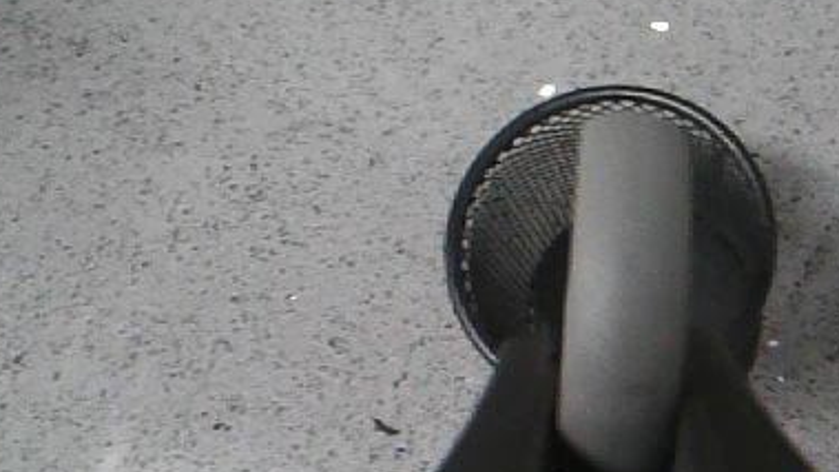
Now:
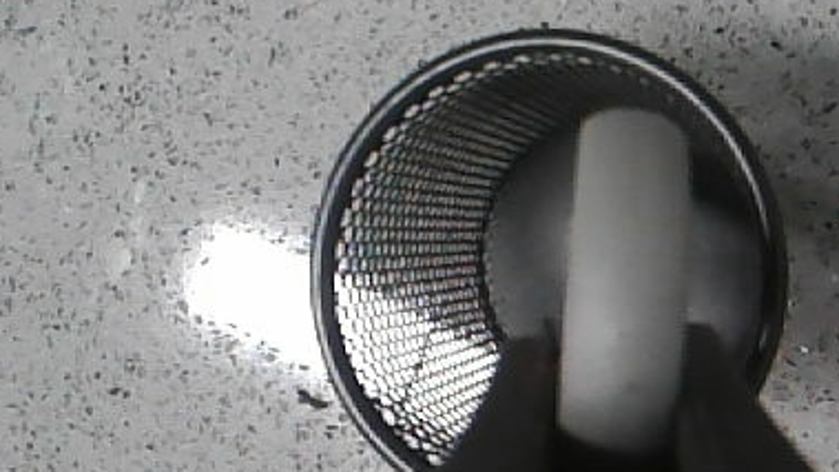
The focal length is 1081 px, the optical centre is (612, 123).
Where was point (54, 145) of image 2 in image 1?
[195, 228]
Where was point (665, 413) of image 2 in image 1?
on the gripper
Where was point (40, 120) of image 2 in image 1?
[186, 209]
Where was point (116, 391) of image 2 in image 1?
[227, 420]
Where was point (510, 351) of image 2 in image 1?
on the gripper
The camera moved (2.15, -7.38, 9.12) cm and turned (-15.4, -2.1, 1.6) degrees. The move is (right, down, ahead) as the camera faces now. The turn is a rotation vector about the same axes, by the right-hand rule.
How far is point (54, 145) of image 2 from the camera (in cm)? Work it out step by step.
In image 1: (195, 228)
Lens distortion: small
Corrected for the turn = (195, 228) rotated by (15.4, 2.1, -1.6) degrees = (236, -53)
Parallax in y = -53 − 145 = -198 px
Pixels from centre = -53 − 123 = -176 px
Depth = (focal length × move down − pixels from centre × move ahead) ÷ parallax = (1081 × (-7.38) − (-176) × 9.12) ÷ (-198) = (-7977.78 − (-1605.12)) ÷ (-198) = -6372.66 ÷ (-198) = 32.2 cm
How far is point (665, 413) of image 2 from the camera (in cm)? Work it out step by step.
In image 1: it moves with the camera, so can't triangulate
Estimated depth ≈ 8.9 cm
